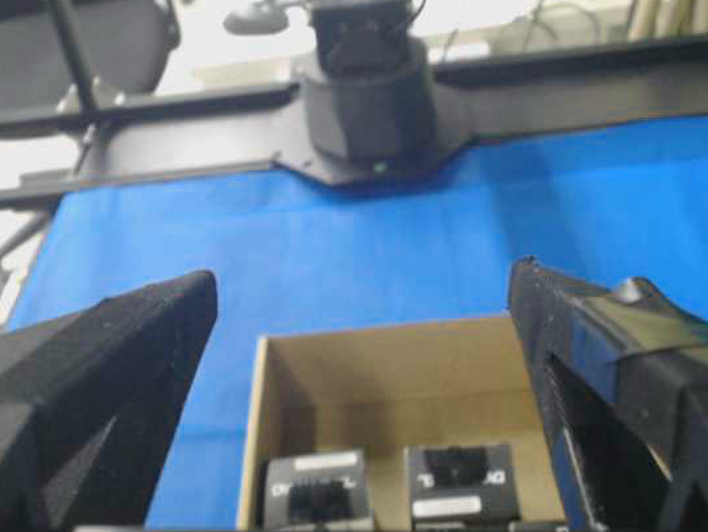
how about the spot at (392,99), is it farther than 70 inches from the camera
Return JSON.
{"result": false}

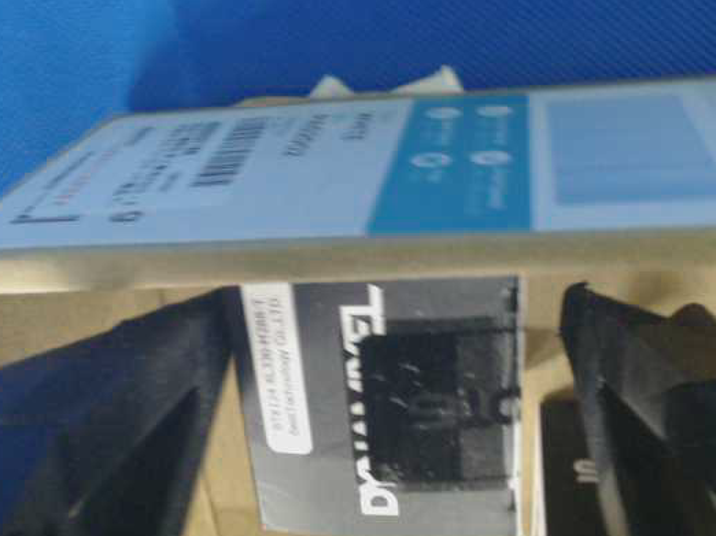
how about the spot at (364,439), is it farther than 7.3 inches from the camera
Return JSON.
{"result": false}

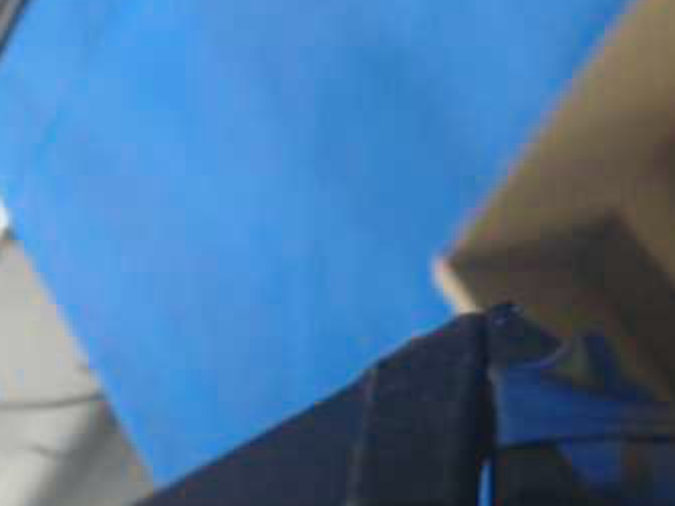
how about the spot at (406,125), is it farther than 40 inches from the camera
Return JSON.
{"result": false}

